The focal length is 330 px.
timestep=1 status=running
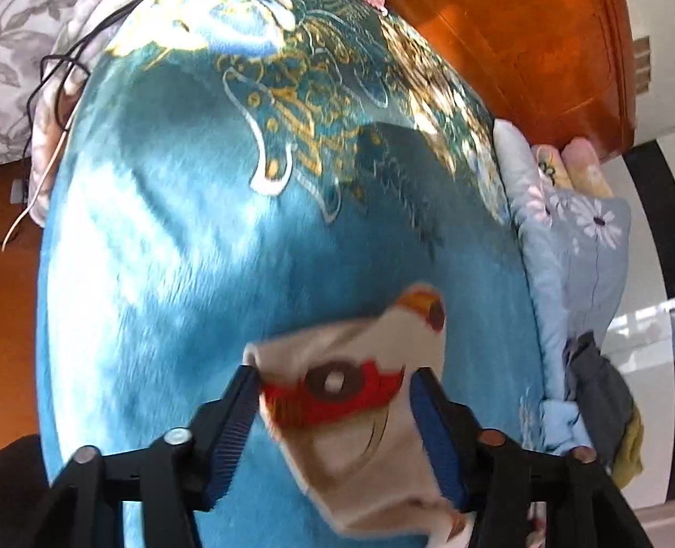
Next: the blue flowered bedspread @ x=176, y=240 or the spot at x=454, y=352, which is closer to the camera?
the blue flowered bedspread @ x=176, y=240

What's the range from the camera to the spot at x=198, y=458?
around 0.066m

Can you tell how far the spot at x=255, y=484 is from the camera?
around 0.117m

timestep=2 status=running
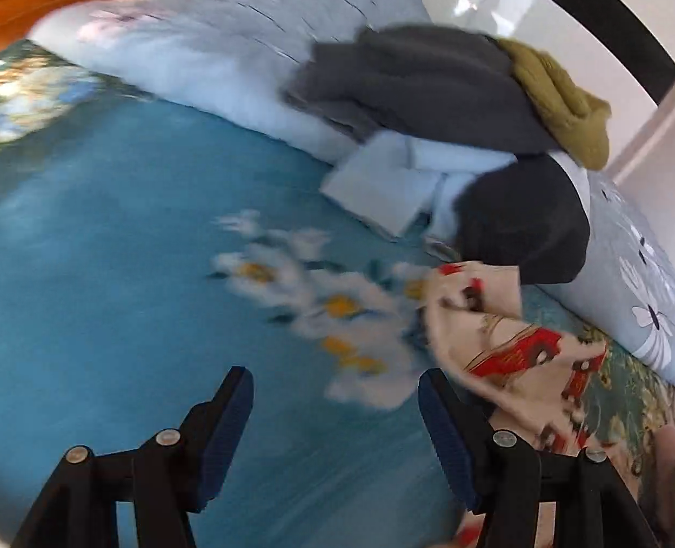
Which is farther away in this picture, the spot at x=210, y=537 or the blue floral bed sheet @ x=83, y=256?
the blue floral bed sheet @ x=83, y=256

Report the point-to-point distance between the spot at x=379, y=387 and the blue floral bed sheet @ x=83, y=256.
around 0.220m

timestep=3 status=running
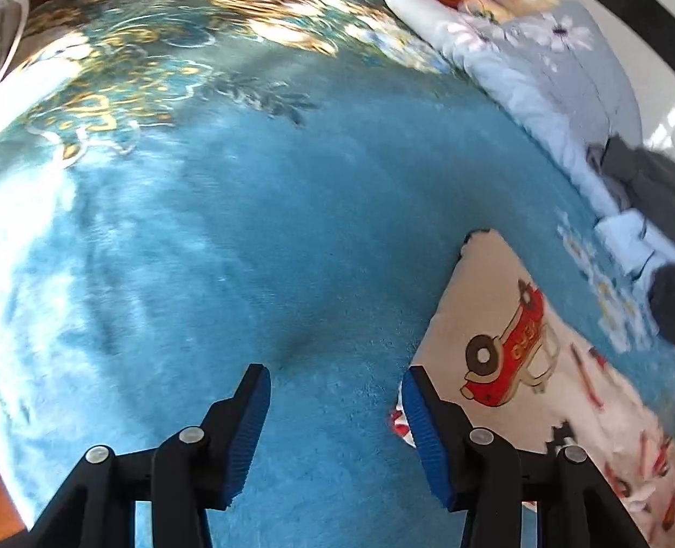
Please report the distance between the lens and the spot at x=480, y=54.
around 0.425m

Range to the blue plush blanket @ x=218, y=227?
around 0.160m

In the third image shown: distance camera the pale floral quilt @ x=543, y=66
around 0.564m

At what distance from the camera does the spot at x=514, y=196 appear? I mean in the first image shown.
around 0.589m

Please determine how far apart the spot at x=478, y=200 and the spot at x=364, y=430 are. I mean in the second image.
around 0.219m

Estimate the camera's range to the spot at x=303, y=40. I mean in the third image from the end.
around 0.229m

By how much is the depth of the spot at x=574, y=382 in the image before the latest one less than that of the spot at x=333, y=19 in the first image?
0.069m

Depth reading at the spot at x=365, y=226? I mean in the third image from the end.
around 0.217m

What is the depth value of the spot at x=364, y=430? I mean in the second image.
around 0.184m

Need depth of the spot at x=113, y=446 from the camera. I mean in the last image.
around 0.095m

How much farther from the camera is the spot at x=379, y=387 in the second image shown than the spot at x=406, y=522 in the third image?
0.088m

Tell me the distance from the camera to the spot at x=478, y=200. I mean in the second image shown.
around 0.280m

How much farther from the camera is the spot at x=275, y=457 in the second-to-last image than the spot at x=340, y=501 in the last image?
0.043m

